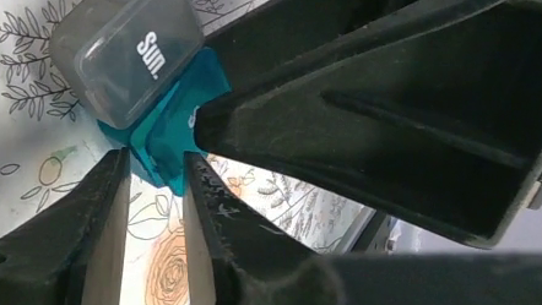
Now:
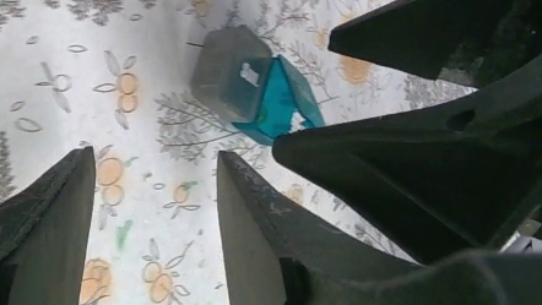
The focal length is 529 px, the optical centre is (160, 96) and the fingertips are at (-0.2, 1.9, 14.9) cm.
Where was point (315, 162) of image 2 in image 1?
[263, 131]
